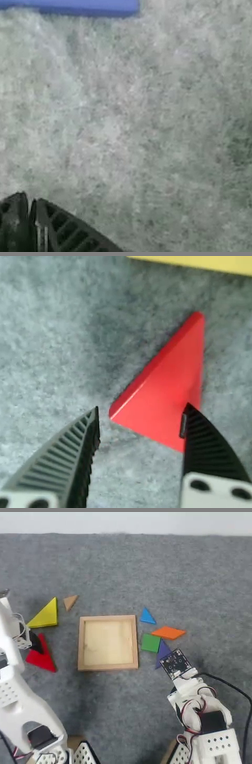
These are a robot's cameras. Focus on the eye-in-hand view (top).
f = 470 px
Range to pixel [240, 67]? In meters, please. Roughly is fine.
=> roughly 0.16 meters
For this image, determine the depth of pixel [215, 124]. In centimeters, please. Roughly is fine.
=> roughly 15 centimeters
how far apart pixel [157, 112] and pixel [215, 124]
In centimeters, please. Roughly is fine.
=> roughly 2 centimeters
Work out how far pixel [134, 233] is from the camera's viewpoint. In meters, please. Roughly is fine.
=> roughly 0.14 meters
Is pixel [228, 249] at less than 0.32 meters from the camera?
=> yes
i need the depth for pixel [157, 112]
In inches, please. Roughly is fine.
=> roughly 6 inches
